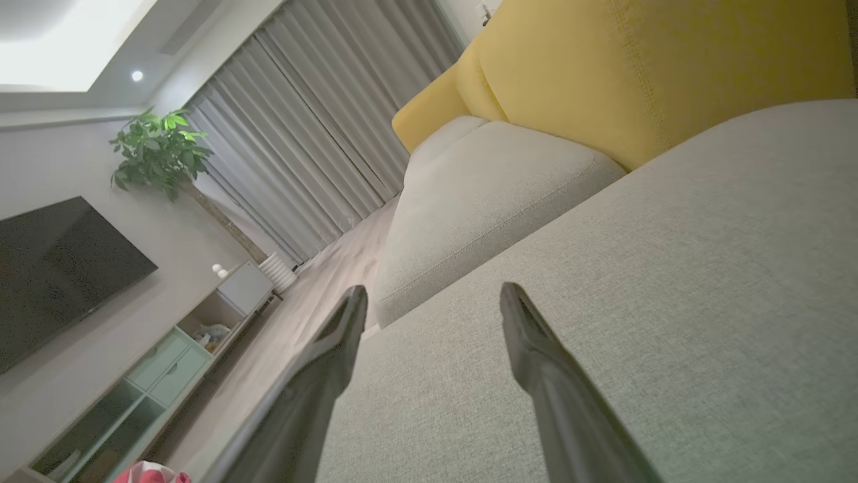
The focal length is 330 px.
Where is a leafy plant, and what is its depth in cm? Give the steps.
Location: (157, 151)
Endpoints: (120, 188), (190, 127)
Span in the image = sqrt((190 - 120)^2 + (188 - 127)^2) = 93 px
Actual span ≈ 76.5 cm
Distance from the camera = focal length * actual span / span in the image = 330 * 76.5 / 93 = 271.5 cm
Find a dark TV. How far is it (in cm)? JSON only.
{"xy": [61, 267], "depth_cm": 190.2}
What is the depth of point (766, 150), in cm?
28.4
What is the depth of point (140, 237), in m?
2.546
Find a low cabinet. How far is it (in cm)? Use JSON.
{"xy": [167, 363], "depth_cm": 193.3}
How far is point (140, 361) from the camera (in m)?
1.814
